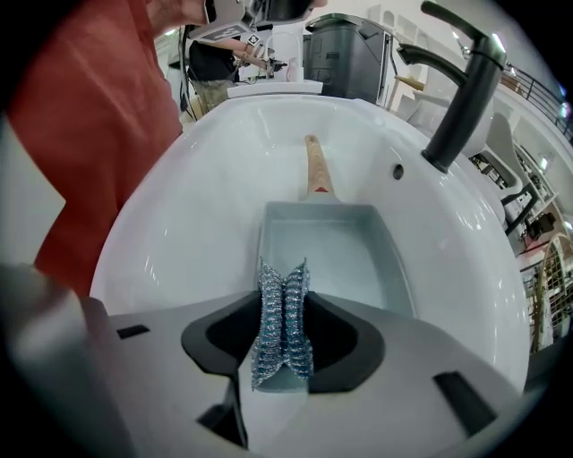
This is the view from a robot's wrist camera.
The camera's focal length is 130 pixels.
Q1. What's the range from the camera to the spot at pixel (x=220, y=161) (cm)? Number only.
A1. 16.0

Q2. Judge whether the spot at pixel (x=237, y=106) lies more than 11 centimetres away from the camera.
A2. yes

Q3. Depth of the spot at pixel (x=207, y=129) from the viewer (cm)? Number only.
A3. 14.9

